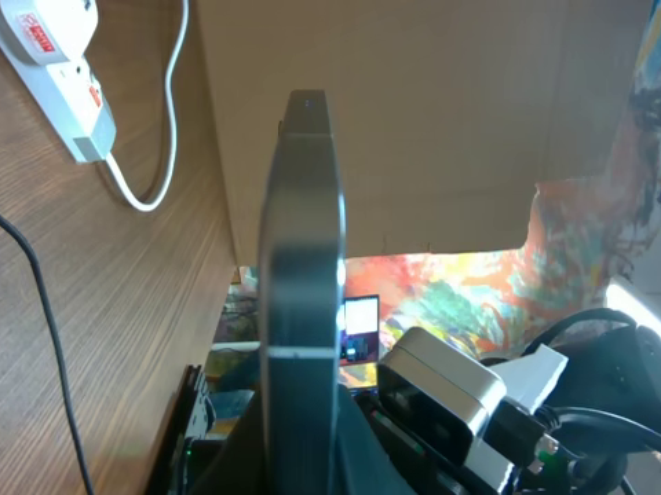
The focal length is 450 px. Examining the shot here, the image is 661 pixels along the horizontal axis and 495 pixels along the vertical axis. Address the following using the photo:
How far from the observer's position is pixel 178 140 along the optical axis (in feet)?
2.102

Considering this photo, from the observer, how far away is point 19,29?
264 millimetres

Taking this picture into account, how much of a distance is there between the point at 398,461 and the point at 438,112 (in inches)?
30.19

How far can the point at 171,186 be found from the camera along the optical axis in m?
0.609

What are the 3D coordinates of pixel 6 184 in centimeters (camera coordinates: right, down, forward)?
(-22.1, -4.3, 29.0)

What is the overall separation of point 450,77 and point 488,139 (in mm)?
146

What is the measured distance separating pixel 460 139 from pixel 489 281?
1.979m

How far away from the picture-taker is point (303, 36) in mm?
785

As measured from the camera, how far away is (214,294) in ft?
2.617

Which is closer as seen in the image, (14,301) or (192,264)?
(14,301)

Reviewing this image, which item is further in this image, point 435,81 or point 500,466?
point 435,81

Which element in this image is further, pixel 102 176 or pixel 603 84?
pixel 603 84

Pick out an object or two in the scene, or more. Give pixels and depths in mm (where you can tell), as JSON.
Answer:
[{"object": "socket", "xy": [50, 55], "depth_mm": 279}, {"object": "black cable", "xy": [24, 242]}]

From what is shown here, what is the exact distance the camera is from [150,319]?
517 millimetres

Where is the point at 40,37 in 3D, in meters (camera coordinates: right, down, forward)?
(-0.183, -0.132, 0.269)

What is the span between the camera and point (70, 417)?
347 mm

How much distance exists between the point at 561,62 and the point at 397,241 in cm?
45.3

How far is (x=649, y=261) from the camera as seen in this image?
2.870m
